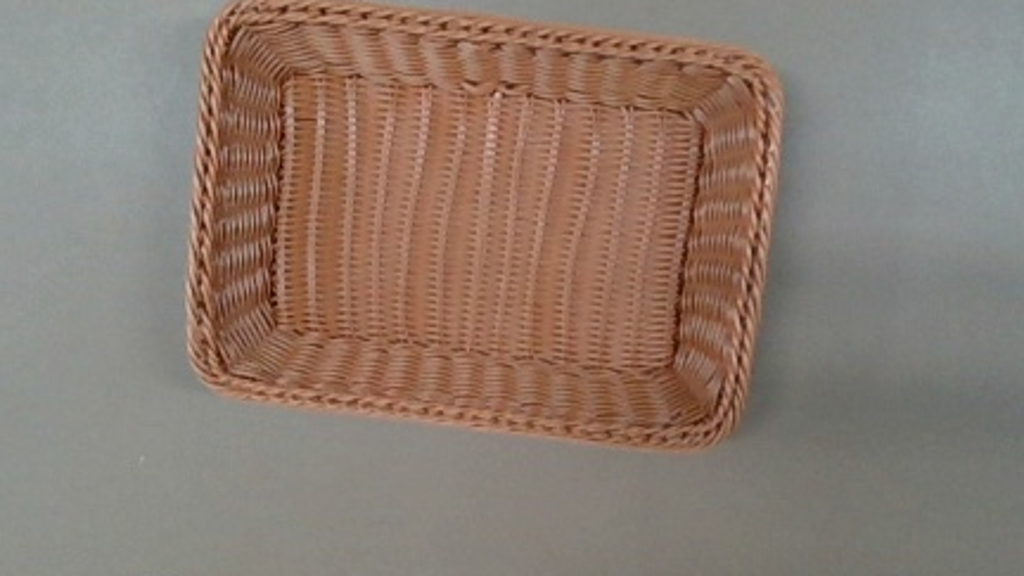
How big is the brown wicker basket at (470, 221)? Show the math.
Actual size ≈ 34.1 cm
Edge pixels: (196, 187), (763, 255)
Apparent size = √((763 − 196)² + (255 − 187)²) = 571 px
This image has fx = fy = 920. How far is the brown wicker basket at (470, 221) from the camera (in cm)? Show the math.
Distance from the camera = focal length × actual size ÷ apparent size = 920 × 34.1 ÷ 571 = 54.9 cm
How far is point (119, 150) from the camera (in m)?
0.60
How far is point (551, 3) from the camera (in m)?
0.59
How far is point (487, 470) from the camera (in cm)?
62.6
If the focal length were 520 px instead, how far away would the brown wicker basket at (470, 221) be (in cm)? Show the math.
Distance from the camera = focal length × actual size ÷ apparent size = 520 × 34.1 ÷ 571 = 31.1 cm
